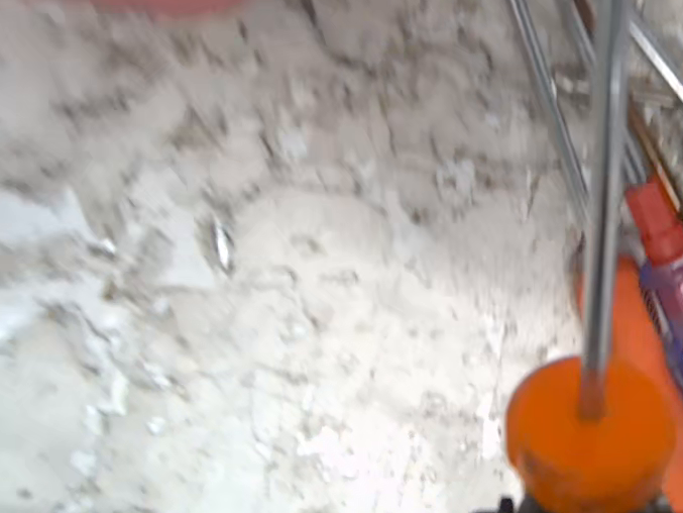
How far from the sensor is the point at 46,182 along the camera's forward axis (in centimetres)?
18.5

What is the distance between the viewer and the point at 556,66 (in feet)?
0.603

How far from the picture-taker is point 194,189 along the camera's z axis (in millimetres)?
187

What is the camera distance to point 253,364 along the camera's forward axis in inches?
7.87

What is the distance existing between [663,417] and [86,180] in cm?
14.9

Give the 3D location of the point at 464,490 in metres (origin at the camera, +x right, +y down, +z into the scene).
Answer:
(0.039, 0.066, 0.215)

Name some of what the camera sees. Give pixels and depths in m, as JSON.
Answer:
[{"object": "screwdriver", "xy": [589, 436], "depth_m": 0.074}]

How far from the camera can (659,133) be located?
7.46 inches

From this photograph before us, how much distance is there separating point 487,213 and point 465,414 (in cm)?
5.7

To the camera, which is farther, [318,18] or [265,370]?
[265,370]

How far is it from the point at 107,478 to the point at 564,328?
0.123 metres

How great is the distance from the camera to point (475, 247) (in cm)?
19.6

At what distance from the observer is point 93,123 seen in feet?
0.598

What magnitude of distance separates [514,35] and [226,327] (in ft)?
0.342

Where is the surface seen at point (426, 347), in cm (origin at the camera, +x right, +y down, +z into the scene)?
(2.5, 2.4, 20.2)

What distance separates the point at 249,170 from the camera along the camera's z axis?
187 millimetres

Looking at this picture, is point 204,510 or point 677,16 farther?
point 204,510
